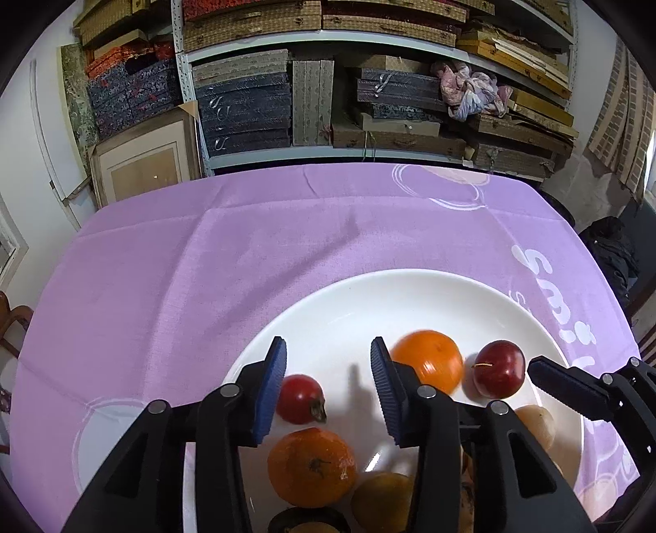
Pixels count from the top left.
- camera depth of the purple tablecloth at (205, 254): 24.5 centimeters.
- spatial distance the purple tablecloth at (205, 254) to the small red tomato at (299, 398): 18.8 centimeters.
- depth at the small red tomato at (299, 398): 12.9 centimeters.
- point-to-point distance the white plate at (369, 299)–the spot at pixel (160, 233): 27.9 centimeters.
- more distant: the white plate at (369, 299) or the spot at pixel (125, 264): The spot at pixel (125, 264).
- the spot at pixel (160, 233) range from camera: 27.4 centimeters.
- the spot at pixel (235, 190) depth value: 33.0 centimeters.
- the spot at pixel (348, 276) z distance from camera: 22.4 centimeters.
